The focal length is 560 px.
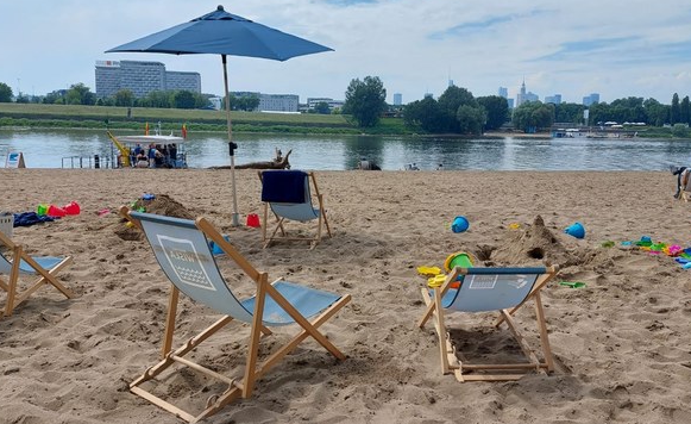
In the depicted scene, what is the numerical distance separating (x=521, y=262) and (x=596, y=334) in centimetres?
148

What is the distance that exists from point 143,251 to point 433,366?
320 cm

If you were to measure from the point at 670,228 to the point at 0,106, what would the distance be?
90902mm

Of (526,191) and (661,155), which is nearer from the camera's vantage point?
(526,191)

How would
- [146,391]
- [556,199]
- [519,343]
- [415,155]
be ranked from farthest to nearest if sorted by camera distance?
[415,155] → [556,199] → [519,343] → [146,391]

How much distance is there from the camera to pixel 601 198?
9.70 metres

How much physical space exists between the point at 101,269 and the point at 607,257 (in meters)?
4.26

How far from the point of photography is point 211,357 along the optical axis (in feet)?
9.86

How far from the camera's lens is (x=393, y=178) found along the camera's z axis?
14061mm

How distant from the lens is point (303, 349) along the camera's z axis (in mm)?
3134

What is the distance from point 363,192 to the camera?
10261 millimetres

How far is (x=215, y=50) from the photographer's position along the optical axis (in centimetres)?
495

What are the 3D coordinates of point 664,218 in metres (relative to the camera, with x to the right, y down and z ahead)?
(4.24, 0.09, 7.38)

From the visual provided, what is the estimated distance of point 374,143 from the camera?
58761mm

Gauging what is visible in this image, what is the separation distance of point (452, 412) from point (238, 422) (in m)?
0.93

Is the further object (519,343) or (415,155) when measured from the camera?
(415,155)

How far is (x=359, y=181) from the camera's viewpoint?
13.0 metres

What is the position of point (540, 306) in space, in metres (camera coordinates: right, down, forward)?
(1.01, 0.49, 2.88)

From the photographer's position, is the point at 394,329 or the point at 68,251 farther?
the point at 68,251

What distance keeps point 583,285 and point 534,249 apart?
704 mm

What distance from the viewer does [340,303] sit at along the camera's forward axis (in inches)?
116

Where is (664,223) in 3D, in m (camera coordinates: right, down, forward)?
(4.01, 0.14, 6.99)

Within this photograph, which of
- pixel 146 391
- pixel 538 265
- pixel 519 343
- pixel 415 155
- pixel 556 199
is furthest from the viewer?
pixel 415 155
